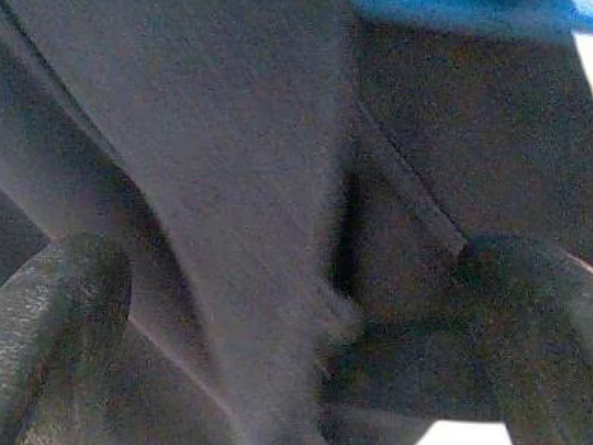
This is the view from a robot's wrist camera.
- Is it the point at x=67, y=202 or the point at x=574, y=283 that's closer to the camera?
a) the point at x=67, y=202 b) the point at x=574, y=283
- b) the point at x=574, y=283
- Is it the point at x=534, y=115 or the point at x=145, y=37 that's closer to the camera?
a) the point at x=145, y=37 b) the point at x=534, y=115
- a) the point at x=145, y=37
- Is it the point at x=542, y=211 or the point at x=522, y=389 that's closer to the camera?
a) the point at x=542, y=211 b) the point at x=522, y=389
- b) the point at x=522, y=389
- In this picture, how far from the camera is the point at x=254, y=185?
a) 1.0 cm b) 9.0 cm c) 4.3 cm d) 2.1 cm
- b) 9.0 cm
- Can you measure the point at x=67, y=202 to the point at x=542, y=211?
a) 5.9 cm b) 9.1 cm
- b) 9.1 cm
